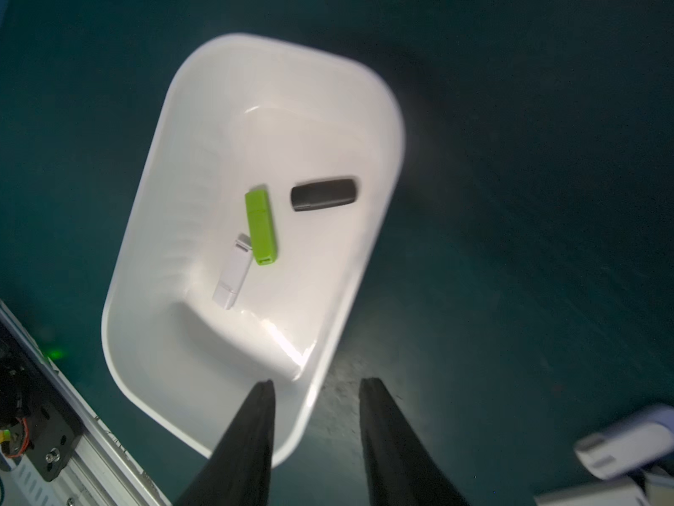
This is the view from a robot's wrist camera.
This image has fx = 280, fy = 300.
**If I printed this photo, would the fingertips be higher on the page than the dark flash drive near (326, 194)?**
no

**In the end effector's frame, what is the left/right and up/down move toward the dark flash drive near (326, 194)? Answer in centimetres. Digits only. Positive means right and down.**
1.1, -2.2

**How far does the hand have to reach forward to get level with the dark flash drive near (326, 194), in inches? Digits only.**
5.7

